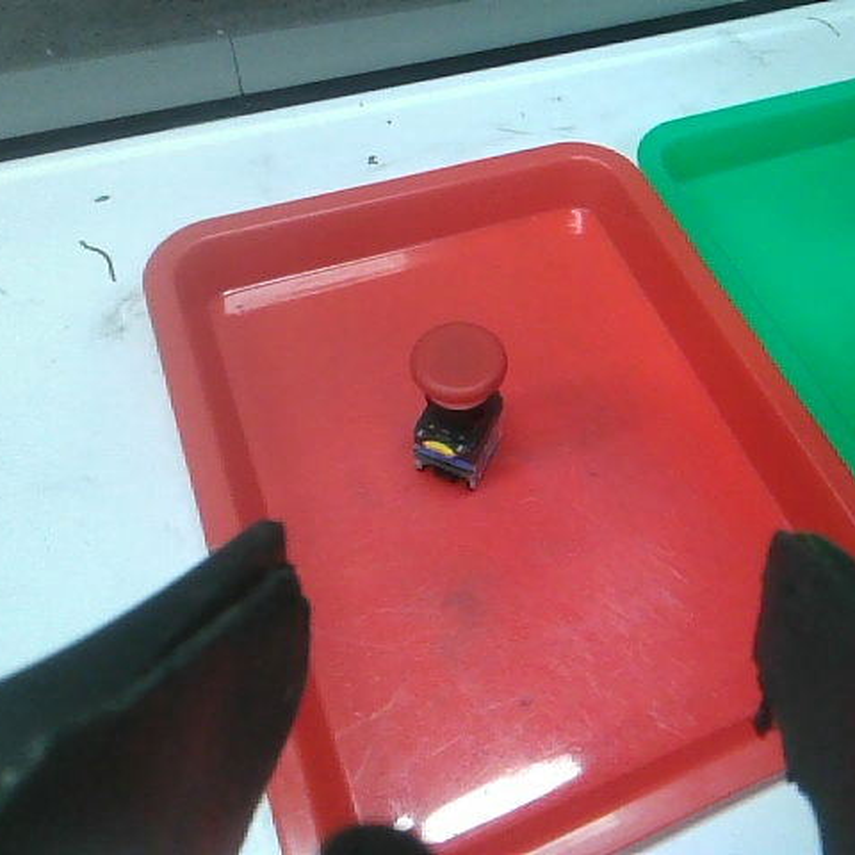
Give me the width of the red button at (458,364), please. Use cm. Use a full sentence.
The span of the red button at (458,364) from edge to edge is 3.6 centimeters.
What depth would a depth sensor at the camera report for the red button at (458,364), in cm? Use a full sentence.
The distance from the camera to the red button at (458,364) is 33.8 centimeters.
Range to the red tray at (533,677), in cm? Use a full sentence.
Relative to the camera, the red tray at (533,677) sits at a depth of 34.5 centimeters.
